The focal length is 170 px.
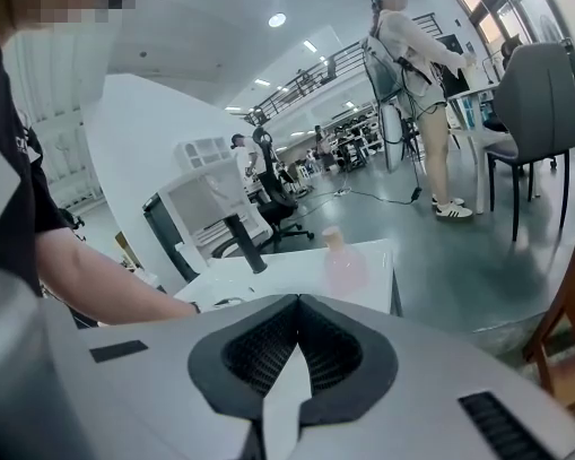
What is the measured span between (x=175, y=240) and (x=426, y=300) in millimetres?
1809

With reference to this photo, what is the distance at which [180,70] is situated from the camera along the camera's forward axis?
379.3 centimetres

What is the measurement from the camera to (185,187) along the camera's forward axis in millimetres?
779

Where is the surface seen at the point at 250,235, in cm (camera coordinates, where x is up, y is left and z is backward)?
(-3.6, 22.5, -102.8)

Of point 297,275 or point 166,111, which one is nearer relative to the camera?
point 297,275

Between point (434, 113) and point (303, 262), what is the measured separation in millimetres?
1039

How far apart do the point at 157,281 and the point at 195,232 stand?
0.45 m

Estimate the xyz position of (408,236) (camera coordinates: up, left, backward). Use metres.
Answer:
(-0.060, -0.791, -0.978)

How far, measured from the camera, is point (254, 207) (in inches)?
43.63

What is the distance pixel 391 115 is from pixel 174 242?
1.91 m

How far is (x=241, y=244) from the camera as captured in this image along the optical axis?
46.5cm

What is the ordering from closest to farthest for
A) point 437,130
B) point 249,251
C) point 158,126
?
1. point 249,251
2. point 437,130
3. point 158,126

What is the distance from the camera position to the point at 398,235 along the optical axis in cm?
104.2

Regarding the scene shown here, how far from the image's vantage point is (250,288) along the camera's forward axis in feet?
1.46

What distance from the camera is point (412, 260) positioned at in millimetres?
800

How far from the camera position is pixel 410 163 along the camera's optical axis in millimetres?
2262

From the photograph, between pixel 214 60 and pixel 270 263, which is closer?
pixel 270 263

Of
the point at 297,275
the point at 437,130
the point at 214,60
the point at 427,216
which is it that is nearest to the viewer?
the point at 297,275

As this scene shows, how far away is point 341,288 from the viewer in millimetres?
280

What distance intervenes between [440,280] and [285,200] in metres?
1.25

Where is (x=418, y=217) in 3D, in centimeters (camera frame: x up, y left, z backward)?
(7.3, -97.3, -107.2)

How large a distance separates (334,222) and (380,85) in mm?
1292

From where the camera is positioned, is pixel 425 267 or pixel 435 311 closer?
pixel 435 311
